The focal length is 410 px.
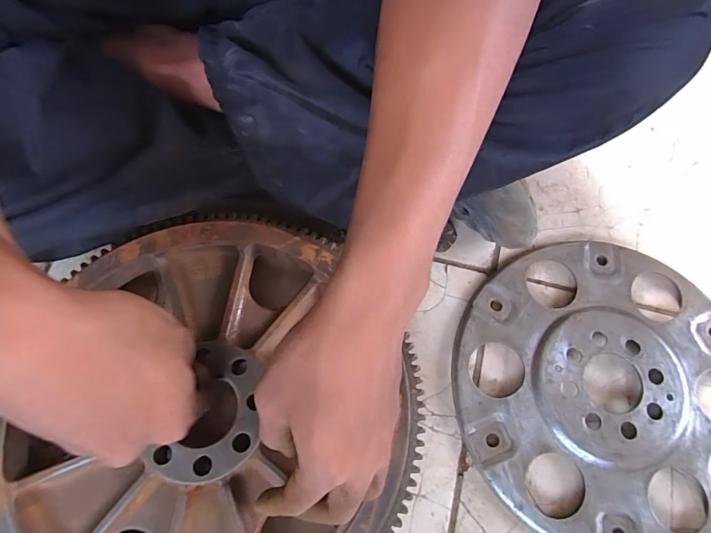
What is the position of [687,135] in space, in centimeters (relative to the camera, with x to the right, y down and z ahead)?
(36.9, -14.4, 43.4)

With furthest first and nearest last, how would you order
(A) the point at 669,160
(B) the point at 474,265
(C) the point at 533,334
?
(A) the point at 669,160 > (B) the point at 474,265 > (C) the point at 533,334

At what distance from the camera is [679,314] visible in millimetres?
360

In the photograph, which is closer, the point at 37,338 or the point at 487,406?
the point at 37,338

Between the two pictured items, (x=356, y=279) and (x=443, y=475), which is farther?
(x=443, y=475)

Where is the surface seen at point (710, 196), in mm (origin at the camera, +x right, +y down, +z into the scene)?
(382, -75, 418)

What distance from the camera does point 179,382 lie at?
22.2 cm

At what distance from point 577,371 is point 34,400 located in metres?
0.363

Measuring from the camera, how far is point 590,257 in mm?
381

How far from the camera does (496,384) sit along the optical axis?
0.347m

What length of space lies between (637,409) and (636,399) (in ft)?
0.044

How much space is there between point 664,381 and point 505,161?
0.240m

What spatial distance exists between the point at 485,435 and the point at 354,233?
22.0cm

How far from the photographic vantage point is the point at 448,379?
35.1 cm

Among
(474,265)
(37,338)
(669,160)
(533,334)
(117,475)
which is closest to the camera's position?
(37,338)

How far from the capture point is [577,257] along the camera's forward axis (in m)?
0.380

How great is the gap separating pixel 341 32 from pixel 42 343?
0.259 meters

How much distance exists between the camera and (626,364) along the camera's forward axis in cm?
34.0

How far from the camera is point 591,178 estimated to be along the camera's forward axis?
1.378 feet

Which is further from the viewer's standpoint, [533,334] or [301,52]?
[533,334]

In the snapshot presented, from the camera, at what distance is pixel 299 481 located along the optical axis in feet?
0.714

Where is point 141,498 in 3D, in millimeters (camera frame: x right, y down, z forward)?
(-148, 163, 290)

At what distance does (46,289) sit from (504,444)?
12.51 inches
